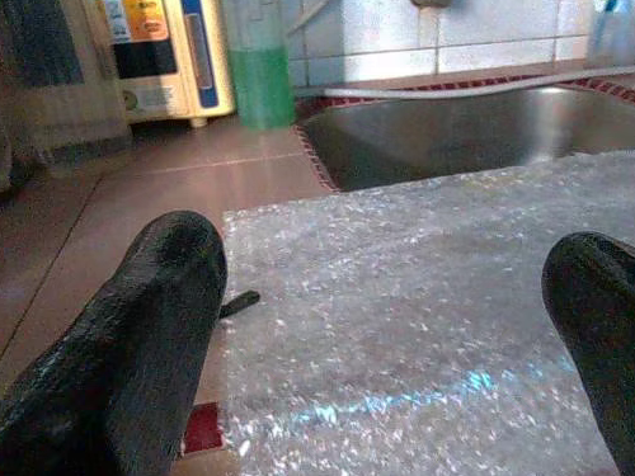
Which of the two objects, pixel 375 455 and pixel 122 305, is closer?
pixel 122 305

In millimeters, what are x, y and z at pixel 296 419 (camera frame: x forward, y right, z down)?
(210, -8, 73)

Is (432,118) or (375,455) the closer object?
(375,455)

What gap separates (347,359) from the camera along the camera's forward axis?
0.737 ft

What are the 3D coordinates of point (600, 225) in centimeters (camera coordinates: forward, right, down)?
(29.2, 16.7, -0.7)

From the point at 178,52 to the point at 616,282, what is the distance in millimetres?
512

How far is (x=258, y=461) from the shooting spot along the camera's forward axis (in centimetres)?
20.8

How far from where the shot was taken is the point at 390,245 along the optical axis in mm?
298

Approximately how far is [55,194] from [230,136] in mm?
179

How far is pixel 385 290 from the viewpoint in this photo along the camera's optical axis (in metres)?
0.263

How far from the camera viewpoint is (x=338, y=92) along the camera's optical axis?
66.5cm

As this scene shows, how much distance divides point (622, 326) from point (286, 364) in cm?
16.6

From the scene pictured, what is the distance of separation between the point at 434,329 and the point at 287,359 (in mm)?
68

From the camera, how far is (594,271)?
8.5 cm

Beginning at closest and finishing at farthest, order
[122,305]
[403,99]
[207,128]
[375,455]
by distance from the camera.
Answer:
[122,305] < [375,455] < [207,128] < [403,99]

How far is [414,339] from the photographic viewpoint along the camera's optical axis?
0.231 meters

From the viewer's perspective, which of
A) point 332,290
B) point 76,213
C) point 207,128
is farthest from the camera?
point 207,128

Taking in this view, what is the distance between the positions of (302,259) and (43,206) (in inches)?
10.19

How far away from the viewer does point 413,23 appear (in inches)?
28.16

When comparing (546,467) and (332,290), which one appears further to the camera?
(332,290)

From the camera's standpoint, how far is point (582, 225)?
0.294m

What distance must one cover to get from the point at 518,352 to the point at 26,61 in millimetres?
443

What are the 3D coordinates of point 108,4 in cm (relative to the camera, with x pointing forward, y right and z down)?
(48.8, -19.4, -21.8)
